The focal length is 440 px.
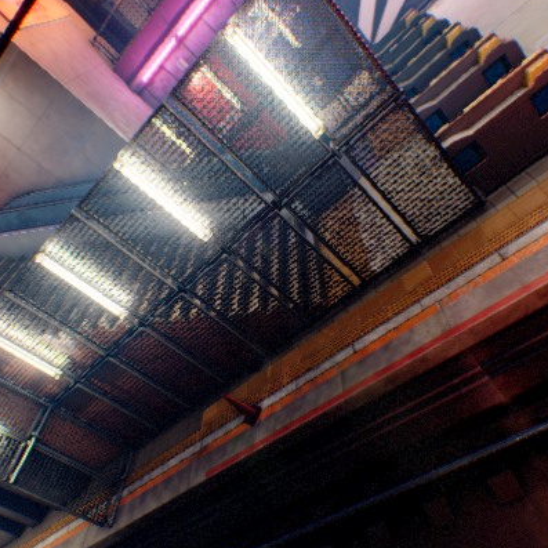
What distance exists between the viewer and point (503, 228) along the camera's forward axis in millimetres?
7043

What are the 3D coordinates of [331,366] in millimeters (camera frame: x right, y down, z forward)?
(1040, 1691, 7899)

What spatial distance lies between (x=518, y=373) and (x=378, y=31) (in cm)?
1543

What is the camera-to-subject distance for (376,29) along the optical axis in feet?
57.5

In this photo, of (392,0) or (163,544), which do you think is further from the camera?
(392,0)

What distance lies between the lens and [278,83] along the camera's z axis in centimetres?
644

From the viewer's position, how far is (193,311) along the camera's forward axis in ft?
31.2

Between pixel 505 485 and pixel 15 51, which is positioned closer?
pixel 505 485

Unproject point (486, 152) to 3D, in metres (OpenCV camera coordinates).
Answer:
(3.47, -1.95, 7.40)

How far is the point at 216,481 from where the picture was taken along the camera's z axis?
8.53 m

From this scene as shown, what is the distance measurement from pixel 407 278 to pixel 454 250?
91 cm

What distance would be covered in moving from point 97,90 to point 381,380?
15063mm

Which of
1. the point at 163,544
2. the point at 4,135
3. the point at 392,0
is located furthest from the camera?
the point at 392,0

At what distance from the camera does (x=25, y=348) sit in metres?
9.53

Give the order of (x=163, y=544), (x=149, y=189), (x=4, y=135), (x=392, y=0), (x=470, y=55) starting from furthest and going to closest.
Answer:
1. (x=392, y=0)
2. (x=4, y=135)
3. (x=163, y=544)
4. (x=470, y=55)
5. (x=149, y=189)

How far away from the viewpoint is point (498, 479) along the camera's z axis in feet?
18.8

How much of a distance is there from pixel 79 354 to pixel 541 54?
10351 millimetres

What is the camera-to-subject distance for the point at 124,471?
11.1 m

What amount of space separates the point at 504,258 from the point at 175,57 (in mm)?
16042

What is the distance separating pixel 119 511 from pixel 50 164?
1224 cm

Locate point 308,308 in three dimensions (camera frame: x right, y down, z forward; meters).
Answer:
(0.69, 0.72, 8.85)

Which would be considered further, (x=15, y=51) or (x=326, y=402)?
(x=15, y=51)

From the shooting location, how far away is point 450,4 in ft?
51.2
